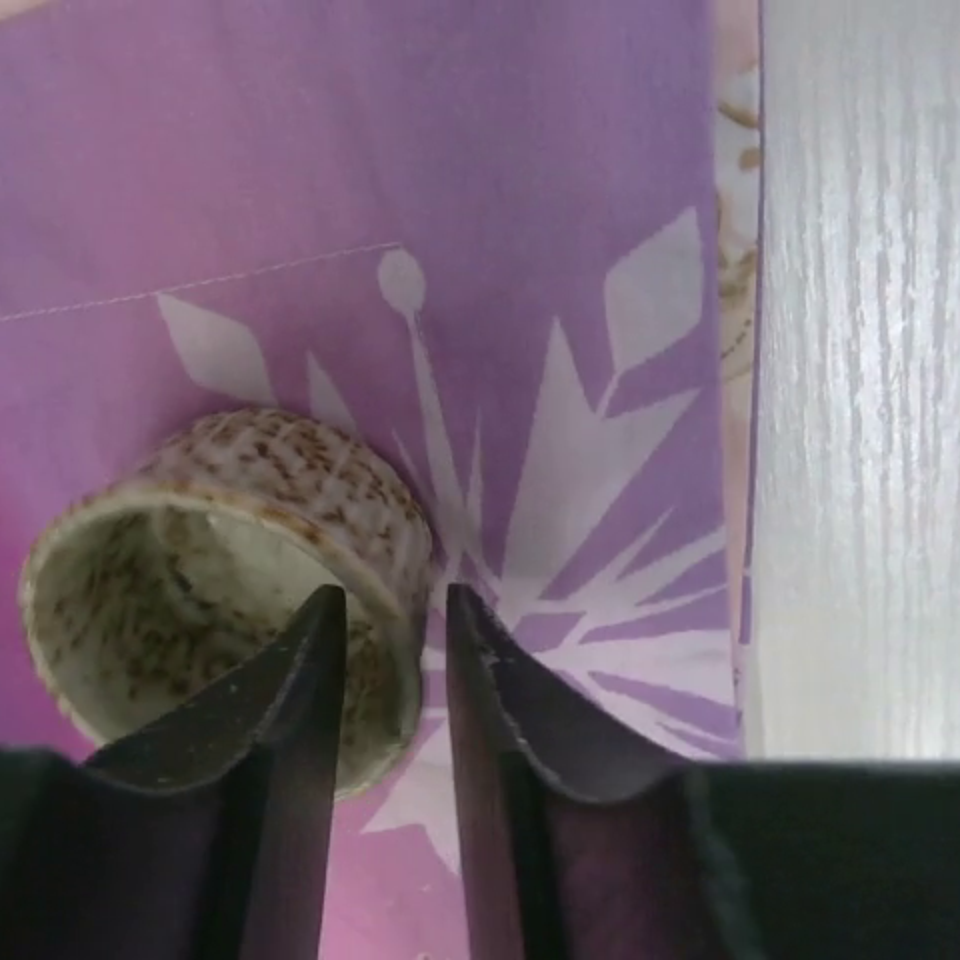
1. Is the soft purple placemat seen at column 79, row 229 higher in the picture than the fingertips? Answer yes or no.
yes
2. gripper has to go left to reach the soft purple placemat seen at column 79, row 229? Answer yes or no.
yes
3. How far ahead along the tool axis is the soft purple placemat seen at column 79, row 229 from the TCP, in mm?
~45 mm
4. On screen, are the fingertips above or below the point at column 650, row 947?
above
